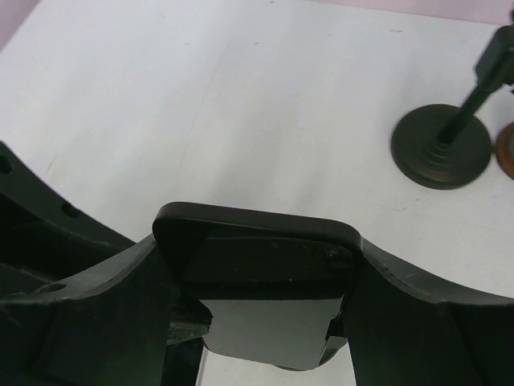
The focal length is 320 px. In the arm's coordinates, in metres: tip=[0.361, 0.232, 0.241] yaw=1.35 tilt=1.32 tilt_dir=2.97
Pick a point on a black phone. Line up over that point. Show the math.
Black phone: pixel (258, 256)
Where the gripper would land: (293, 292)
Gap right in the image ~ 0.006 m (as if seen from straight overhead; perspective puts the point's pixel left of the landing spot)
Gap up in the image ~ -0.020 m (as if seen from straight overhead; perspective puts the point's pixel above the landing spot)
Image right, in the arm's axes = (cos(yaw), sin(yaw)) = (cos(1.35), sin(1.35)) = (0.219, 0.976)
Image up, in the arm's axes = (-sin(yaw), cos(yaw)) = (-0.976, 0.219)
Move = gap right * image right + gap up * image up = 0.006 * (0.219, 0.976) + (-0.020) * (-0.976, 0.219) = (0.021, 0.001) m
Goal = tip + move = (0.361, 0.232) + (0.021, 0.001) = (0.382, 0.233) m
Distance to move = sqrt(0.021**2 + 0.001**2) = 0.021 m
Lined up before the move (within 0.02 m)? 0.021 >= 0.02, so no
